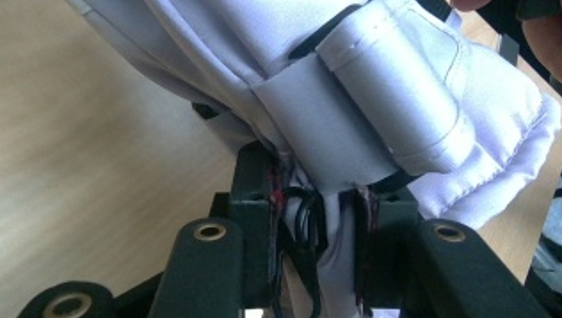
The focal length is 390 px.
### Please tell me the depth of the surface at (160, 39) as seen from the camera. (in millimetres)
The depth is 85 mm.

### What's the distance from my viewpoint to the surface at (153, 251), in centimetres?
The surface at (153, 251) sits about 16.5 cm away.

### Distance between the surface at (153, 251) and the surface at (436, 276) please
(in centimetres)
That's roughly 13.0 cm.

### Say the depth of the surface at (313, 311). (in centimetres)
8.7 cm or so.

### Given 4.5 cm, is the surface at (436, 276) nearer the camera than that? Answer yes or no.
No

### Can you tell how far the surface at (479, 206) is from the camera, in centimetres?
Approximately 10.3 cm.

